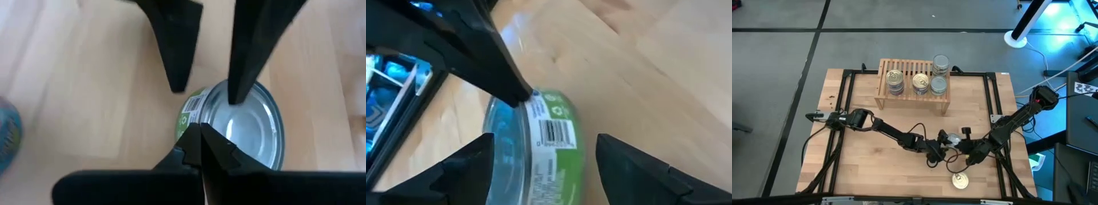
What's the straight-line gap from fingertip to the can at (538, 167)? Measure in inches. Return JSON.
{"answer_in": 0.4}

